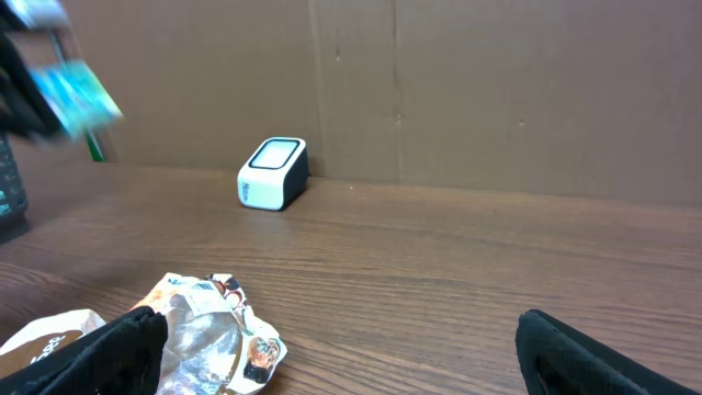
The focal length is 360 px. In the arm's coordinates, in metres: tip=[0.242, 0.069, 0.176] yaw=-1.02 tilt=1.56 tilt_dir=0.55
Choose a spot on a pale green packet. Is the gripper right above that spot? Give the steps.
Pale green packet: pixel (81, 103)
Going straight down, the gripper lands: below the image
Error right in the image ≈ -0.253 m
Error up in the image ≈ 0.266 m
Image right, in the arm's axes = (cos(yaw), sin(yaw)) = (cos(-1.02), sin(-1.02)) = (0.523, -0.852)
Image up, in the arm's axes = (-sin(yaw), cos(yaw)) = (0.852, 0.523)
Move = error right × image right + error up × image up = -0.253 × (0.523, -0.852) + 0.266 × (0.852, 0.523) = (0.094, 0.355) m
Target = tip + move = (0.242, 0.069) + (0.094, 0.355) = (0.336, 0.424) m
Distance to move = √(0.094² + 0.355²) = 0.367 m
Lined up (within 0.02 m)? 0.367 ≥ 0.02, so no
